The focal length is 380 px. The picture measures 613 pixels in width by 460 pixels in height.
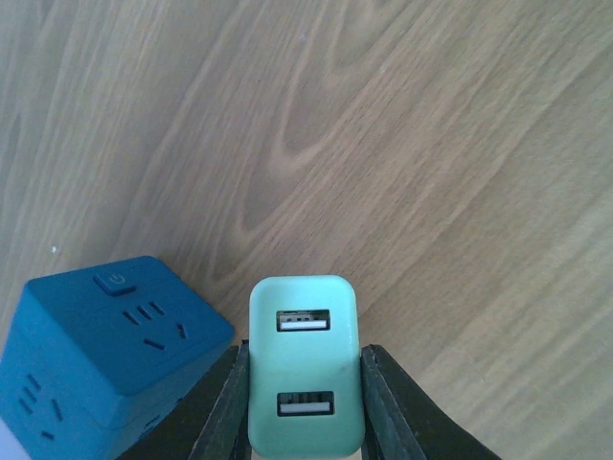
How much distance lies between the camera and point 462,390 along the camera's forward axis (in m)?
0.126

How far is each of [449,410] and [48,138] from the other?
0.235m

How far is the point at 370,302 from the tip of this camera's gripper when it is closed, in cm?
4.8

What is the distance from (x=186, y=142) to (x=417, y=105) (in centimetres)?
9.8

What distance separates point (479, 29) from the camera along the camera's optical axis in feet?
0.367

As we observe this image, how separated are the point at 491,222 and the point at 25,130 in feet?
0.805

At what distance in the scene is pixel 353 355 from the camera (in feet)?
0.274

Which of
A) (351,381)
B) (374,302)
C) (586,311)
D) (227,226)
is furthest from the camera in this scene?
(227,226)

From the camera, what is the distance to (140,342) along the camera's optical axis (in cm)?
13.2

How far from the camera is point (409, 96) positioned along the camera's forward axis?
123 mm

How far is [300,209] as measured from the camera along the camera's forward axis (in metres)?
0.144

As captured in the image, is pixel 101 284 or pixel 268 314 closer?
pixel 268 314

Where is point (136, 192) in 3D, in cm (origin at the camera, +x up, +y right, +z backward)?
(2.0, -8.1, -18.1)

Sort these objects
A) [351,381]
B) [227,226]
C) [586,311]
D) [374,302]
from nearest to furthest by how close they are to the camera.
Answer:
[351,381], [586,311], [374,302], [227,226]

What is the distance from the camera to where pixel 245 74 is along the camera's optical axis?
5.81 inches

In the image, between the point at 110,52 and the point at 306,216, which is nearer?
the point at 306,216

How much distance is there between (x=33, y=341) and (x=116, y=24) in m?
0.143

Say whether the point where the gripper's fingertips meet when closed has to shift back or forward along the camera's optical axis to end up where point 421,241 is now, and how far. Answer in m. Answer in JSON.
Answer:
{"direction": "forward", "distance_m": 0.031}

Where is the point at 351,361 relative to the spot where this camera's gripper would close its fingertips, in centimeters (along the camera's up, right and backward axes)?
(0.6, 0.9, 1.2)

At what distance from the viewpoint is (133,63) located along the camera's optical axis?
0.172m

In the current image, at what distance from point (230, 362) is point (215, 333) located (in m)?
0.078

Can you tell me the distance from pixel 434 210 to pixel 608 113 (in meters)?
0.052

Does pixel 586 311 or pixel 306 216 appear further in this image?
pixel 306 216

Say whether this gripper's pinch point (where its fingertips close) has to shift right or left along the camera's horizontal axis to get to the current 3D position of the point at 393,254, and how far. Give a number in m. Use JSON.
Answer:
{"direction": "right", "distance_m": 0.030}

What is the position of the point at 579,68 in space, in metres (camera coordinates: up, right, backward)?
(0.046, 0.076, -0.103)

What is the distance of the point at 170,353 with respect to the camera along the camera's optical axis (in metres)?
0.136

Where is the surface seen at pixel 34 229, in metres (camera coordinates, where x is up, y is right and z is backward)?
(0.003, -0.161, -0.220)
